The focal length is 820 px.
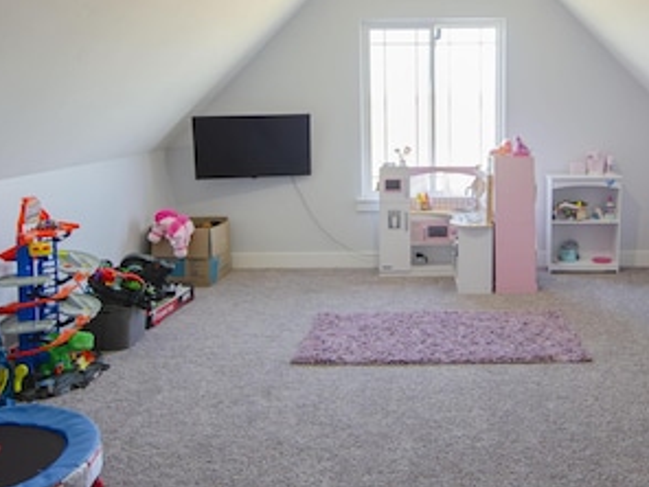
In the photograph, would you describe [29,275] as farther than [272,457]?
Yes

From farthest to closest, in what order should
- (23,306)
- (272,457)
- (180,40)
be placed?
(180,40) > (23,306) > (272,457)

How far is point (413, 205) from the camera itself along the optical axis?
6141 mm

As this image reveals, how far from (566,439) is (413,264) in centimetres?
318

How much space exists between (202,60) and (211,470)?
2927mm

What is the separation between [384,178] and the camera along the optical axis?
5.95 metres

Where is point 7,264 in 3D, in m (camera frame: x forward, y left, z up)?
(4.23, 1.55, -0.11)

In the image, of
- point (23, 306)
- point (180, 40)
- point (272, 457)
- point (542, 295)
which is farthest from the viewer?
point (542, 295)

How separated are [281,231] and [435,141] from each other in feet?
4.53

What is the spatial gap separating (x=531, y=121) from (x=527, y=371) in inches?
110

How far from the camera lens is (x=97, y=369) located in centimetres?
405

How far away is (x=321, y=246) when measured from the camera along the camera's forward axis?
253 inches

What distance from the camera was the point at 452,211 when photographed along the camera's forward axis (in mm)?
6075

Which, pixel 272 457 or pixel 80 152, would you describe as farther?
pixel 80 152

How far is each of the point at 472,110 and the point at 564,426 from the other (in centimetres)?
361

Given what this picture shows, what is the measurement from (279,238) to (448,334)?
7.57 feet

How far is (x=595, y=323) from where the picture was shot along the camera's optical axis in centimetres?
457

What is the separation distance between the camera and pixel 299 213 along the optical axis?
6.40 meters

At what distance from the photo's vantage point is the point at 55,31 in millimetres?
3150

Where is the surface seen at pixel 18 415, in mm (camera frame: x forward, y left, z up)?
(2865, 1021, -583)

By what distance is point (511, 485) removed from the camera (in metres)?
2.69

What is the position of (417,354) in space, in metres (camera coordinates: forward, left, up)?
(4.12, -0.48, -0.56)

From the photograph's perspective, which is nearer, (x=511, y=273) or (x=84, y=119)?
(x=84, y=119)
